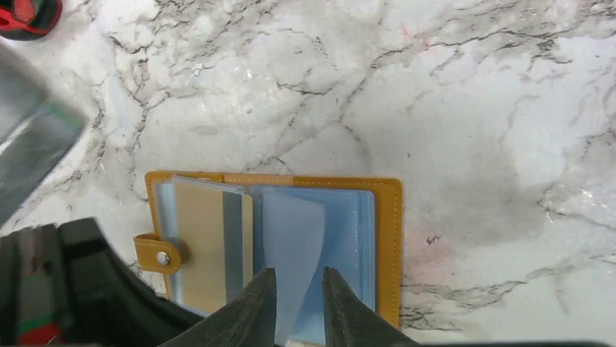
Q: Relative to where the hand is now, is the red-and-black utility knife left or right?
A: Left.
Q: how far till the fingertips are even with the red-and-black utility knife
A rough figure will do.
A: 16 centimeters.
